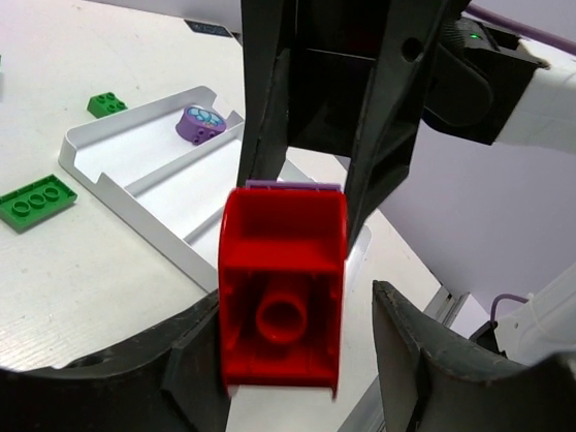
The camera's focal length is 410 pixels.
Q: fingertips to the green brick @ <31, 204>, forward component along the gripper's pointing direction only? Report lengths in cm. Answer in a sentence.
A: Along the tool axis, the green brick @ <31, 204> sits beyond the tool tip by 18.1 centimeters.
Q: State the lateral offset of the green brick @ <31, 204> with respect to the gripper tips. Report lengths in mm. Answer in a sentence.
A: To line the gripper up with the green brick @ <31, 204>, it needs to move 267 millimeters to the left.
